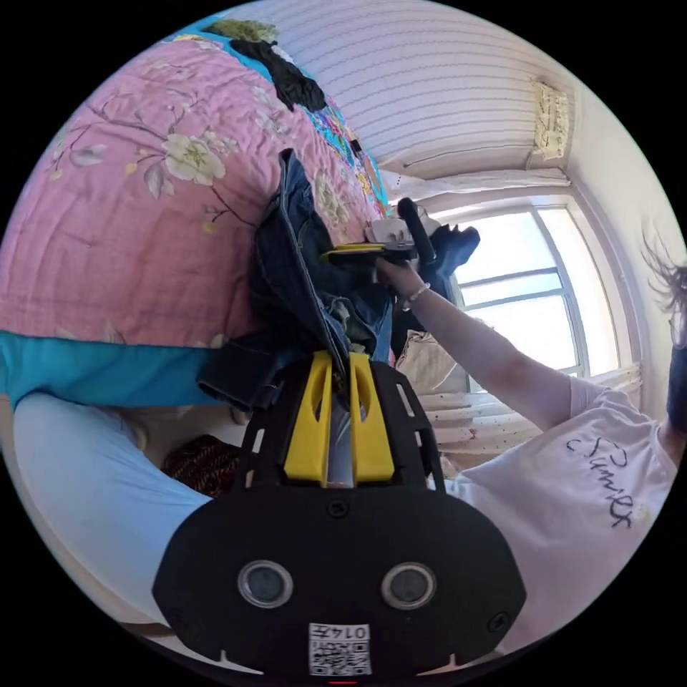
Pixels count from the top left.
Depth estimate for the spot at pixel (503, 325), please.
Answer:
Around 173.7 cm.
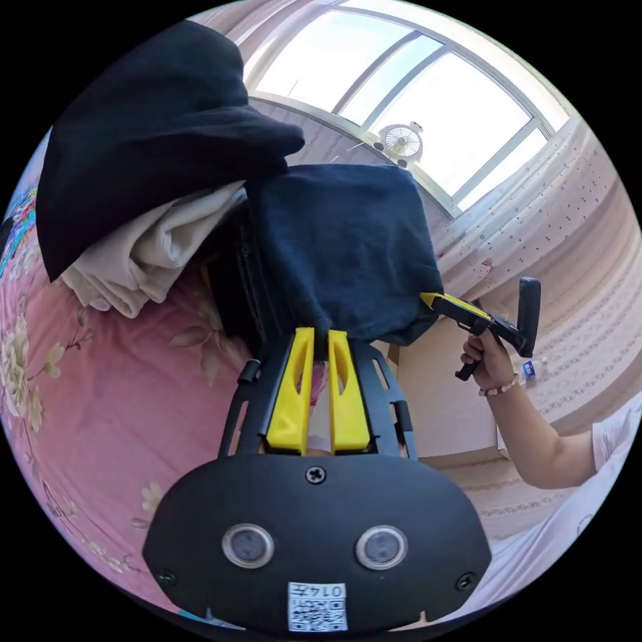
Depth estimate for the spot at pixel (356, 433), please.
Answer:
Around 6.4 cm.
